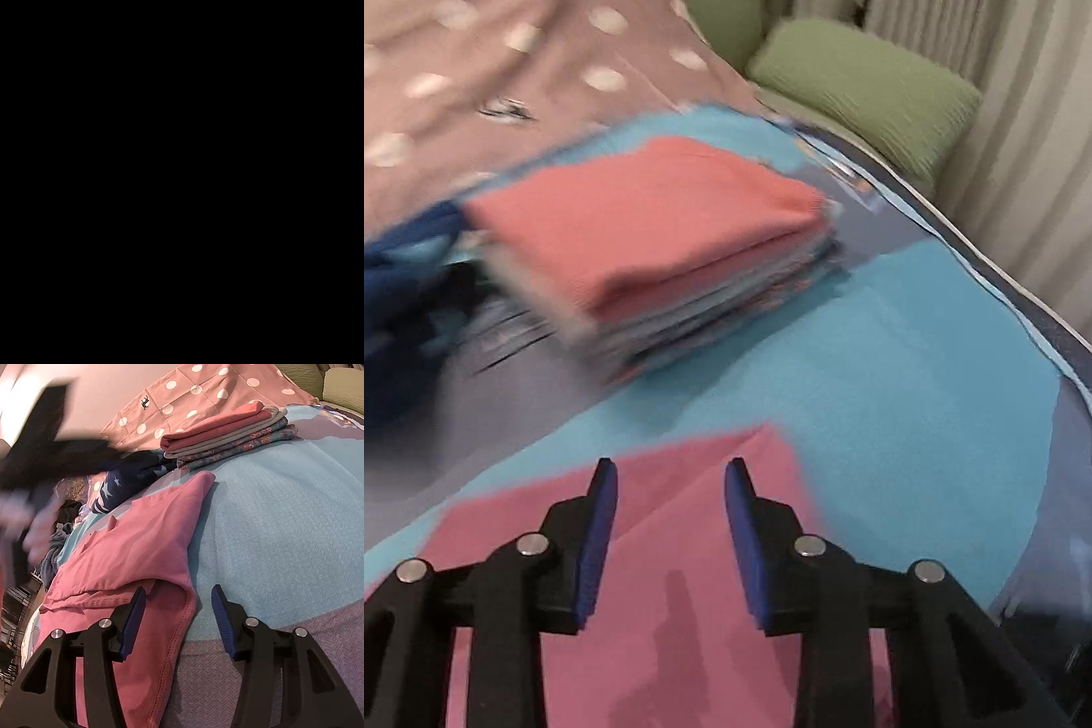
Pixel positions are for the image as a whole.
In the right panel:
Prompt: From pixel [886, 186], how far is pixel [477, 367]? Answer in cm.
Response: 59.1 cm

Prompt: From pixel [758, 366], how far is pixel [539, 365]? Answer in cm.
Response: 13.0 cm

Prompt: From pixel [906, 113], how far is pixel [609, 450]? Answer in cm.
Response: 86.9 cm

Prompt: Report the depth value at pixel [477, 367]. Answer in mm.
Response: 214 mm

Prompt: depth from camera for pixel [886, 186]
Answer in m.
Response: 0.551 m

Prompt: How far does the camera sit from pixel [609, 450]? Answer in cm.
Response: 19.8 cm

